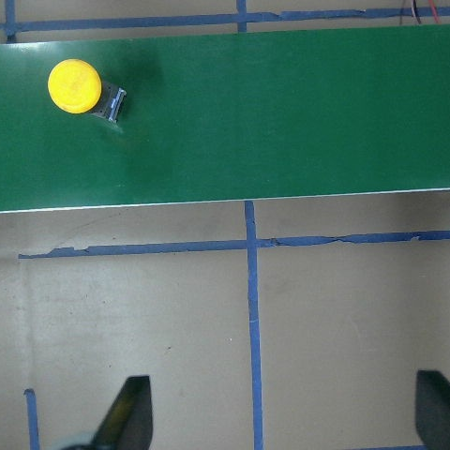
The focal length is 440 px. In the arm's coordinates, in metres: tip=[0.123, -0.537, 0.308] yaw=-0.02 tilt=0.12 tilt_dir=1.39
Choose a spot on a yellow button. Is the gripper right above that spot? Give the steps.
Yellow button: at (74, 82)
Going straight down, the gripper lands at: (255, 281)
Gap right in the picture ≈ -0.148 m
Gap up in the picture ≈ 0.179 m
Picture right, in the arm's axes = (cos(yaw), sin(yaw)) = (cos(-0.02), sin(-0.02)) = (1.000, -0.020)
Picture up, in the arm's axes = (-sin(yaw), cos(yaw)) = (0.020, 1.000)
Move = gap right × picture right + gap up × picture up = -0.148 × (1.000, -0.020) + 0.179 × (0.020, 1.000) = (-0.144, 0.182) m
Goal = tip + move = (0.123, -0.537) + (-0.144, 0.182) = (-0.021, -0.355) m
Length of the move = √((-0.144)² + 0.182²) = 0.232 m
Lined up (within 0.02 m)? 0.232 ≥ 0.02, so no
